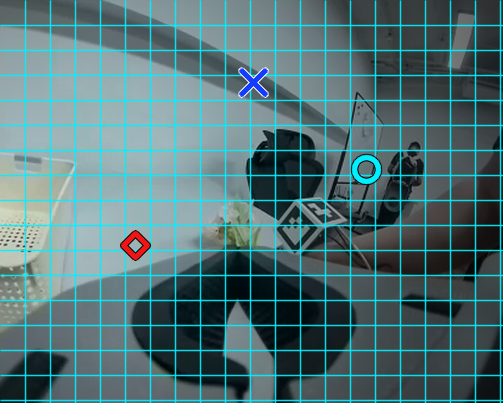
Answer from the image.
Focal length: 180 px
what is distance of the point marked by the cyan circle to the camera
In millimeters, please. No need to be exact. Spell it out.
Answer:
Two thousand one hundred thirty-five millimetres
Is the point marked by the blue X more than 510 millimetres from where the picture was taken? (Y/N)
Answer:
Y
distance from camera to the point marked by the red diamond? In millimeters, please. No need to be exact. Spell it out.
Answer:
Three hundred sixty-nine millimetres
